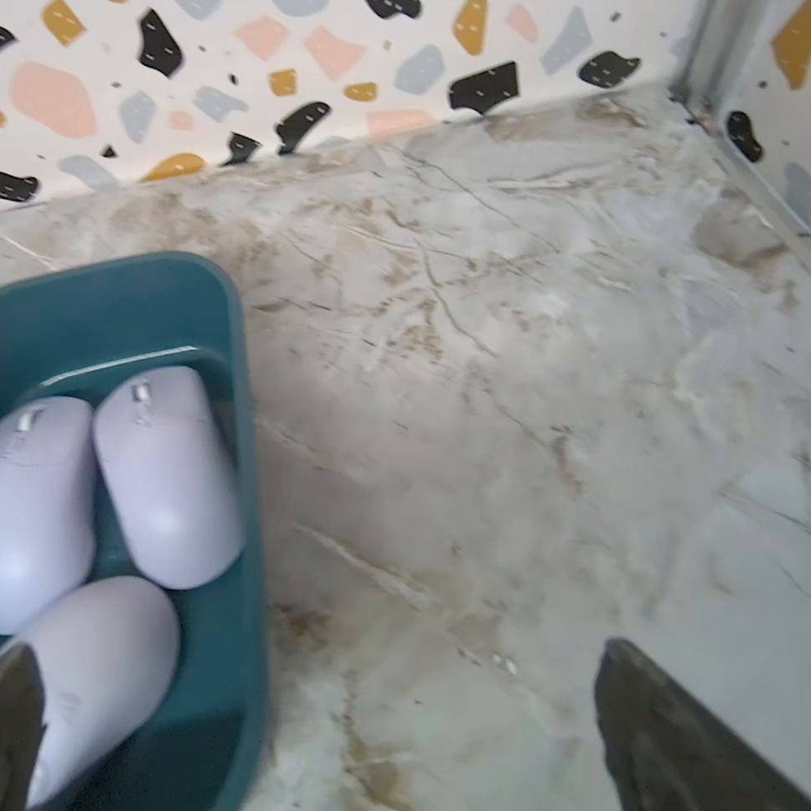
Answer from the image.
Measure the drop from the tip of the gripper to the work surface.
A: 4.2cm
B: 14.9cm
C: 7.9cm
B
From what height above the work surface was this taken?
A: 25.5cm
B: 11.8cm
A
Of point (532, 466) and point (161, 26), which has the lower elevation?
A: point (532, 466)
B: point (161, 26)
A
